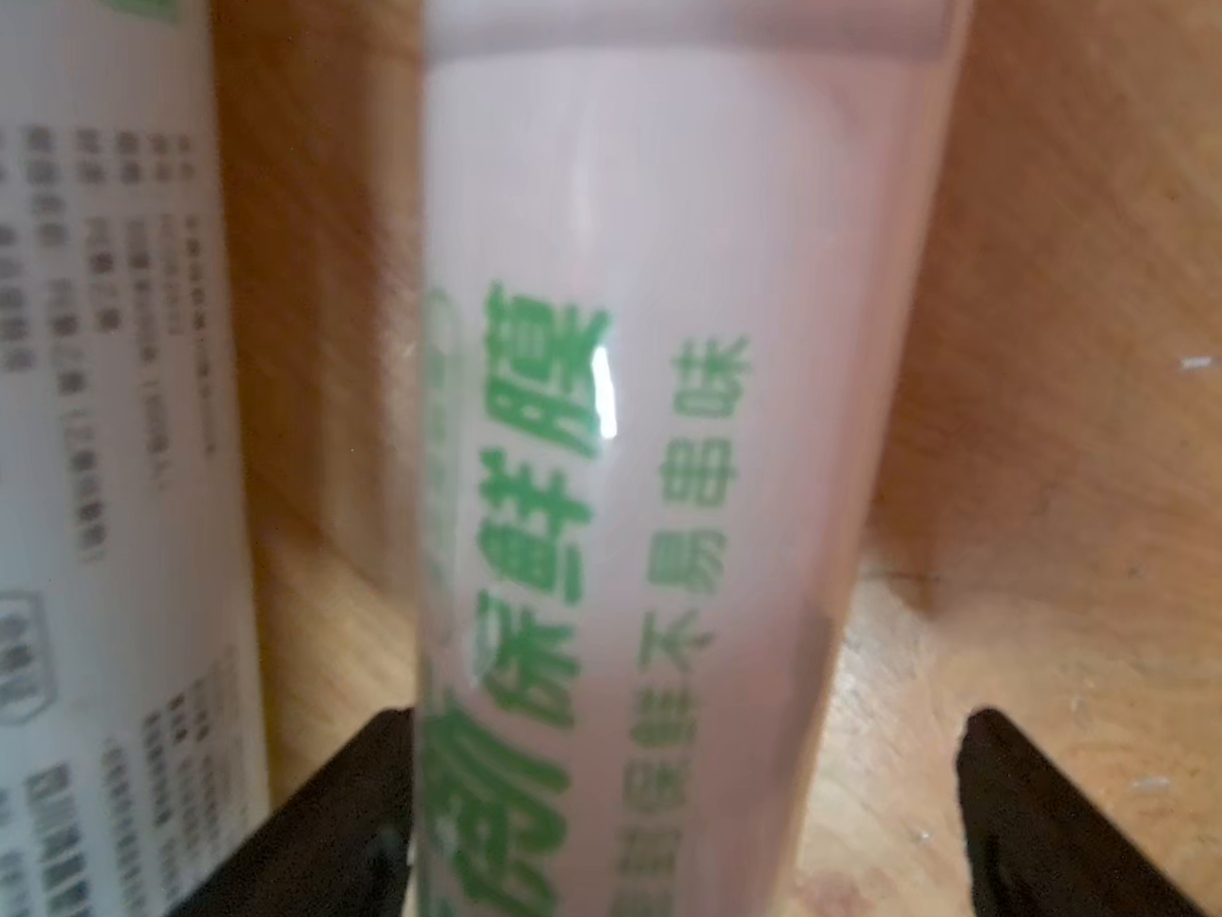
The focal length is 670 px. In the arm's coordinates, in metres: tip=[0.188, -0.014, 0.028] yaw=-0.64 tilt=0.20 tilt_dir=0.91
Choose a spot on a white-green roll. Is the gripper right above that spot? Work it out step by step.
White-green roll: pixel (676, 457)
Where the gripper would land: (676, 653)
Error right in the image ~ 0.000 m
Error up in the image ~ 0.054 m
Image right, in the arm's axes = (cos(yaw), sin(yaw)) = (cos(-0.64), sin(-0.64)) = (0.802, -0.597)
Image up, in the arm's axes = (-sin(yaw), cos(yaw)) = (0.597, 0.802)
Move = error right * image right + error up * image up = 0.000 * (0.802, -0.597) + 0.054 * (0.597, 0.802) = (0.032, 0.043) m
Goal = tip + move = (0.188, -0.014) + (0.032, 0.043) = (0.220, 0.029) m
Length of the move = sqrt(0.032**2 + 0.043**2) = 0.054 m
Lined up (within 0.02 m)? 0.054 >= 0.02, so no
